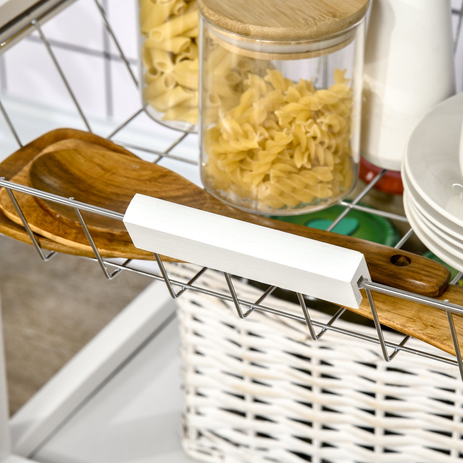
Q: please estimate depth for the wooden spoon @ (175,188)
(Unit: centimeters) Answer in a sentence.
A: The distance between the lens and the wooden spoon @ (175,188) is 62.0 centimeters.
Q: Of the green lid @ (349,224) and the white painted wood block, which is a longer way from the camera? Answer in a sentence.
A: Of the green lid @ (349,224) and the white painted wood block, the one with the larger depth is the green lid.
